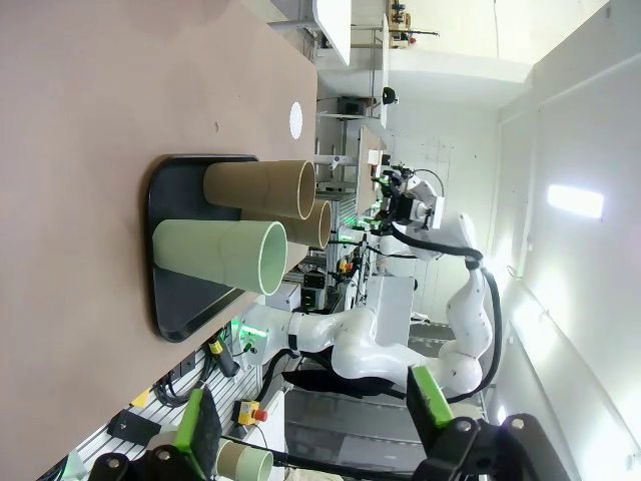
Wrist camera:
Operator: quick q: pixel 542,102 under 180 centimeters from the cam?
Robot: No.
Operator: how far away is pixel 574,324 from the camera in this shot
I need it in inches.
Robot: The depth is 94.2 inches.
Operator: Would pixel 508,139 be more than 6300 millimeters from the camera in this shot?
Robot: No.
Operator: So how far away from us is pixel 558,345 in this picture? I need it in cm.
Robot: Roughly 256.7 centimeters from the viewpoint.
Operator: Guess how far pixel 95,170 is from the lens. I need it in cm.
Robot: Around 32.4 centimeters.
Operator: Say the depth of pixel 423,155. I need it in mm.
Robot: 4601 millimeters or so.
